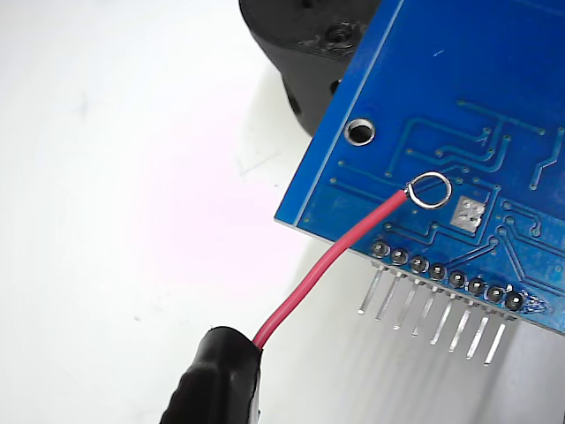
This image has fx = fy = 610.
The depth of the circuit board at (x=494, y=79) is 15.7 cm.
In camera coordinates, the spot at pixel (x=8, y=236) has a depth of 27.6 cm.
In camera coordinates, the spot at pixel (x=100, y=302) has a depth of 25.0 cm.
The distance separating the spot at pixel (x=361, y=190) and the circuit board at (x=494, y=79) is roughly 4.9 cm.
